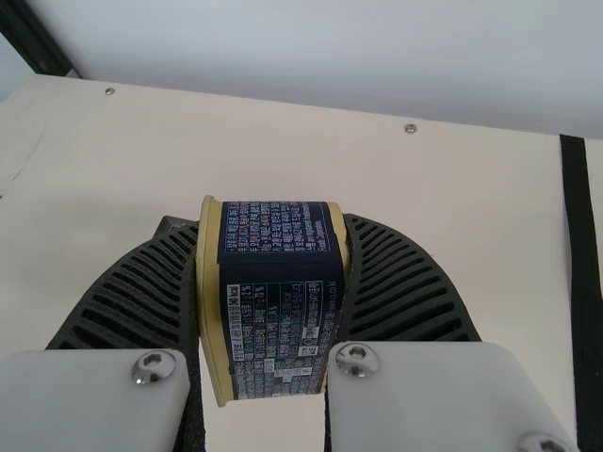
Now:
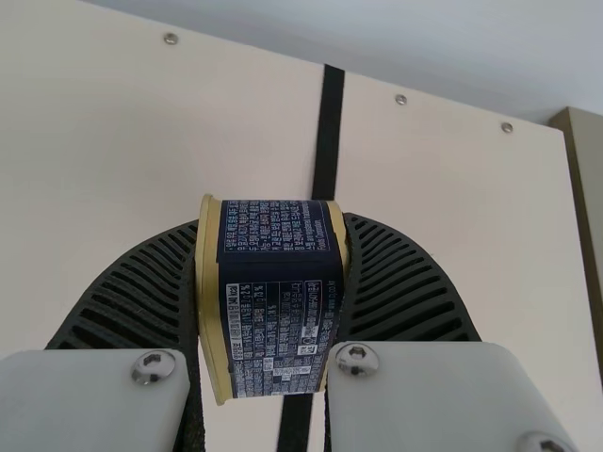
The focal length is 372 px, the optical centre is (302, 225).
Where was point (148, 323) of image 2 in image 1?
on the gripper
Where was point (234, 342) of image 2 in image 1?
moved
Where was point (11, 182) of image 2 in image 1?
hidden
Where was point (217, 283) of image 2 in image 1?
moved
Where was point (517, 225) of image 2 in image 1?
out of view
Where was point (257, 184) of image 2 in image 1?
[510, 251]
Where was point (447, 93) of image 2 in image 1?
out of view
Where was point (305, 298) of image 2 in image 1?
moved
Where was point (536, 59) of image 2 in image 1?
out of view
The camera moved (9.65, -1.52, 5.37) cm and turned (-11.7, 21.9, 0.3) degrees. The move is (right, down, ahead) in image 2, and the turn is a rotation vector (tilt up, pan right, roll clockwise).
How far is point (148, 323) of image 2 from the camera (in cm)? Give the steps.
Match in image 1: it moves with the camera, so can't triangulate
Depth ≈ 7.8 cm
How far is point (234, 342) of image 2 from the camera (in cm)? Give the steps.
Match in image 1: it moved, so can't triangulate
Depth ≈ 10.9 cm
